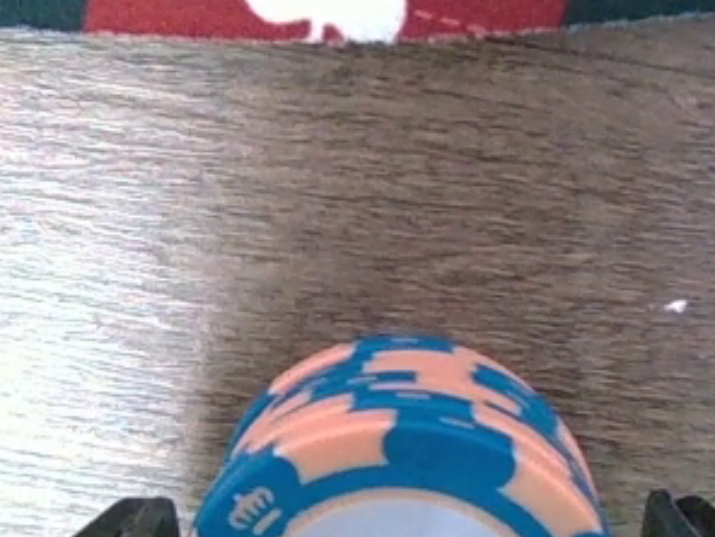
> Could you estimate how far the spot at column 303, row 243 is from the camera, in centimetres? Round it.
10 centimetres.
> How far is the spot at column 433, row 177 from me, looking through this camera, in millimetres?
95 millimetres.
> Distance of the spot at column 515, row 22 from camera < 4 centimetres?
No.
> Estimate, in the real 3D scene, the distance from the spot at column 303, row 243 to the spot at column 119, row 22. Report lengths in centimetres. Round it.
3 centimetres.
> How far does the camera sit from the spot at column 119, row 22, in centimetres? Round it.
9 centimetres.
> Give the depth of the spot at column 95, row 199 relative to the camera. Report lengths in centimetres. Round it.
10 centimetres.
